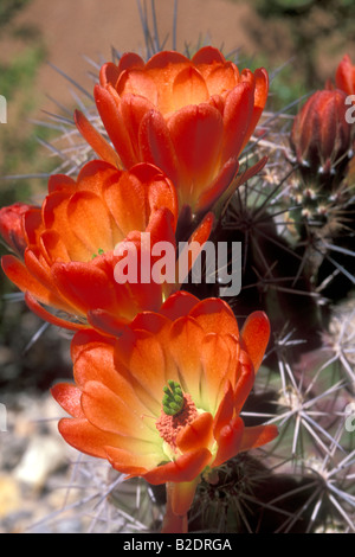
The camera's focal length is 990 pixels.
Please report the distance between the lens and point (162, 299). 23.2 cm
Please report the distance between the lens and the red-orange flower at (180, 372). 23.5 cm
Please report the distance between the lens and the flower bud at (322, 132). 28.4 cm
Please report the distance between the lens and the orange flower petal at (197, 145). 22.6 cm
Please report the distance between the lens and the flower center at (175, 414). 23.4 cm
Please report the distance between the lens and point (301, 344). 30.5 cm
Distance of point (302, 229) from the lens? 30.5 cm
